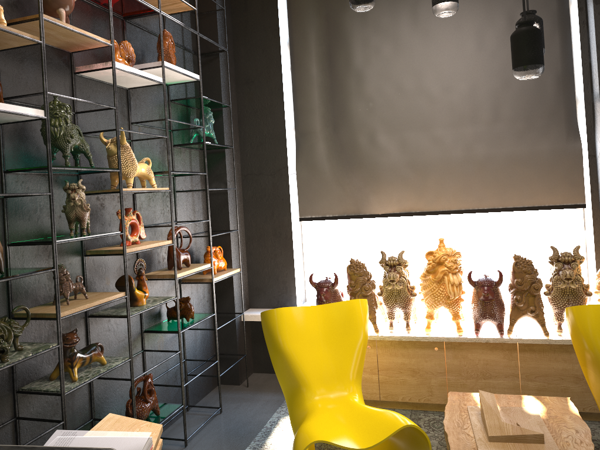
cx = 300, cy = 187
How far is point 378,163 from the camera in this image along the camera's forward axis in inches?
164

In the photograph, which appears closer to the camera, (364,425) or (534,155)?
(364,425)

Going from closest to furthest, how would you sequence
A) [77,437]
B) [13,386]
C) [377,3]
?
[77,437] → [13,386] → [377,3]

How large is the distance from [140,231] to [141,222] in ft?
0.18

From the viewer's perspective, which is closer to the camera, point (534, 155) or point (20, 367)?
point (20, 367)

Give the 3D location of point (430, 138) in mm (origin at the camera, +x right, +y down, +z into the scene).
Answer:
(1028, -384, 4070)

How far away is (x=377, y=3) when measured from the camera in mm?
4175

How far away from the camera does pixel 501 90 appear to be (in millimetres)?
3916

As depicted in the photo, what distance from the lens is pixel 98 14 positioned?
310cm

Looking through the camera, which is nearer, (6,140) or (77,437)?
(77,437)

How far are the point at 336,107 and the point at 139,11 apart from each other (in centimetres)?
171

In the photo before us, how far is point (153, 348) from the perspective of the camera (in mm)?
3433

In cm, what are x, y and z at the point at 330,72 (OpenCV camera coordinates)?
(25, -95, 430)

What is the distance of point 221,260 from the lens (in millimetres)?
4024

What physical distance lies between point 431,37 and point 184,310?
2.76m

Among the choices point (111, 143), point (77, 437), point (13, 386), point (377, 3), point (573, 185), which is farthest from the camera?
point (377, 3)

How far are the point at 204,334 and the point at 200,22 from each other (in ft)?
8.37

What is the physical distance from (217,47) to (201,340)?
2.37m

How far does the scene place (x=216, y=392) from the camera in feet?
13.5

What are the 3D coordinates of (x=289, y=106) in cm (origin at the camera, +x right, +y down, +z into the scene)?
(-10, -71, 455)

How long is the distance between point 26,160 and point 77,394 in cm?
126

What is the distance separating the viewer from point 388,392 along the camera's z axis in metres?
3.57

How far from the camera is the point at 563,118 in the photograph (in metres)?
3.79
